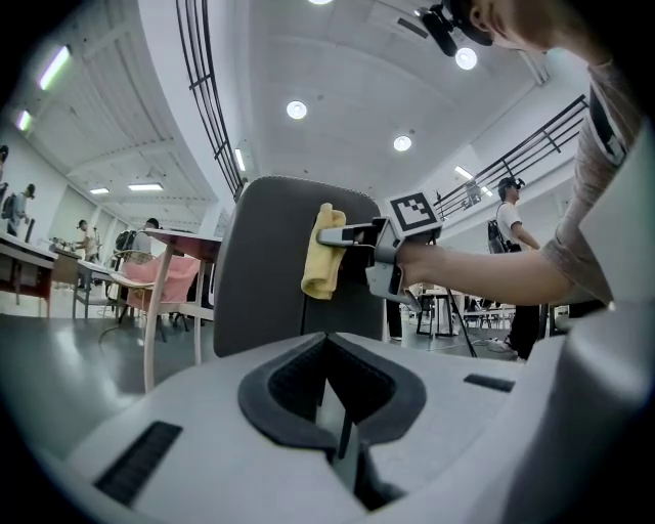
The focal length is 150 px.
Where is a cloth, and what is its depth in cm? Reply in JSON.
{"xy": [323, 259], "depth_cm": 25.1}
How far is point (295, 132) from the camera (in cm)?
458.3
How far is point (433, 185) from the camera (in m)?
5.311
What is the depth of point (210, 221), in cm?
272.4
